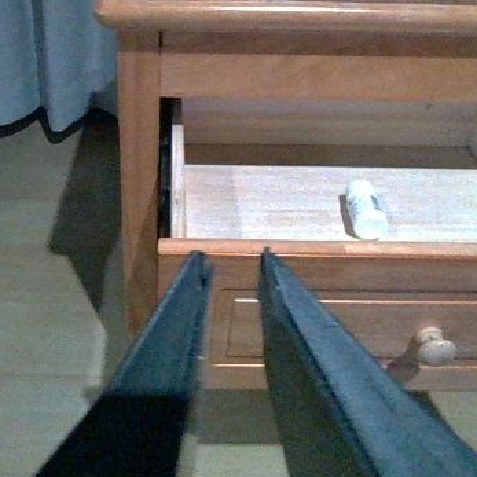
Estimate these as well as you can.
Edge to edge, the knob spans two centimetres.
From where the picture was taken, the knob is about thirty-six centimetres away.
